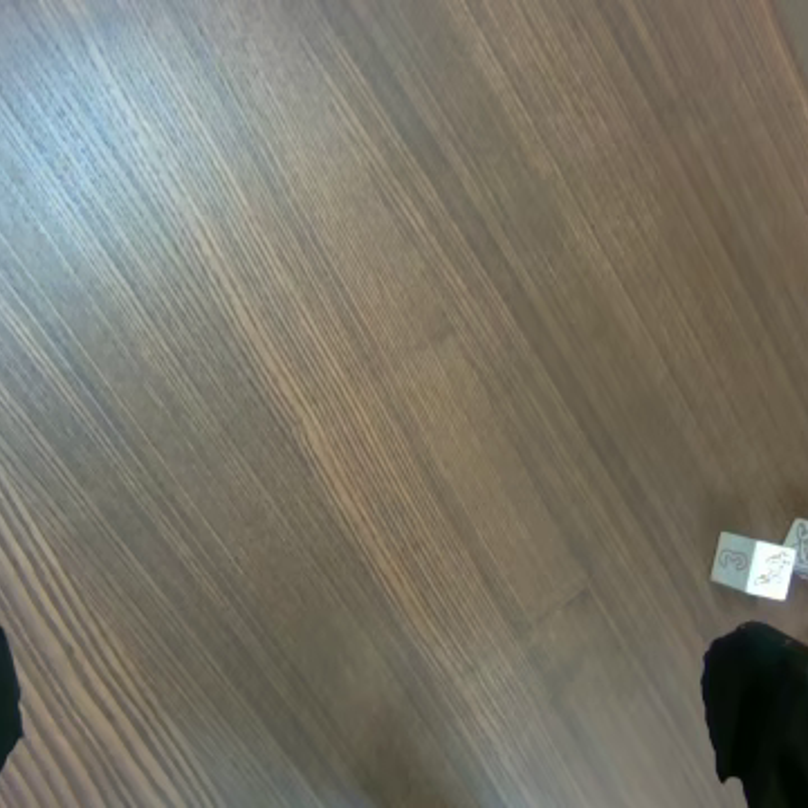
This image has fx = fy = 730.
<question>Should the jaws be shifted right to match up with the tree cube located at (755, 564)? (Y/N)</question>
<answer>Y</answer>
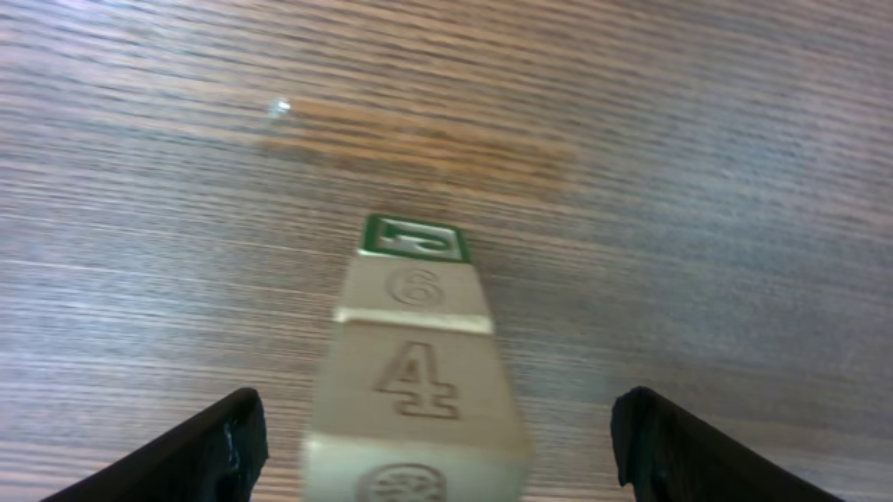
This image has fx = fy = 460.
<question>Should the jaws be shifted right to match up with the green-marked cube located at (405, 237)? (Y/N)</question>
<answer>N</answer>
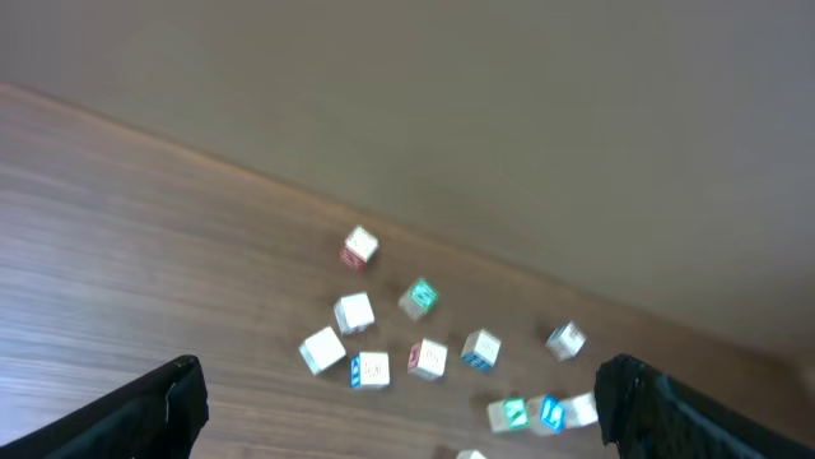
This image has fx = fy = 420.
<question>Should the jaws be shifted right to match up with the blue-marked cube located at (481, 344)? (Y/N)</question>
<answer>Y</answer>
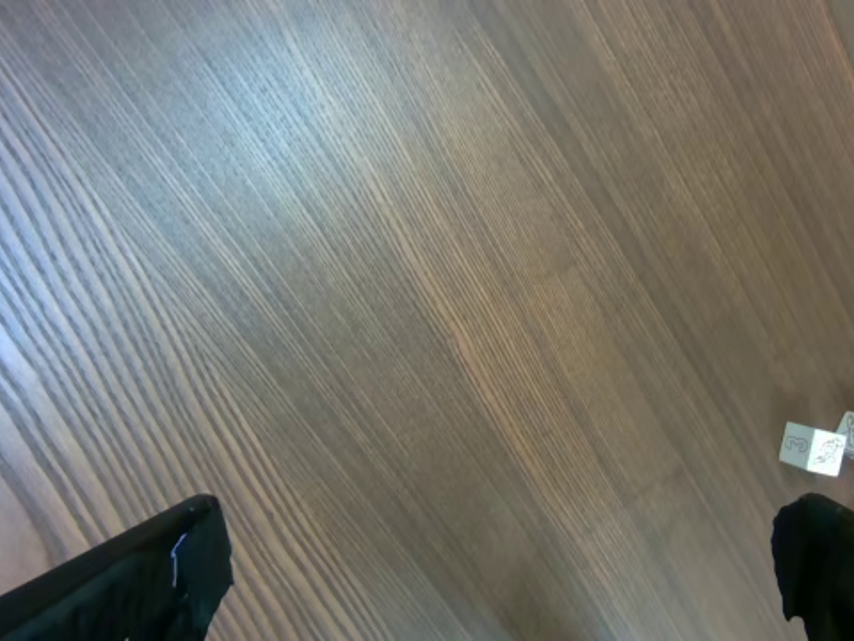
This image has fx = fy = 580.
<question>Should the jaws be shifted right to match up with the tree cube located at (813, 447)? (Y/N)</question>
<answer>Y</answer>
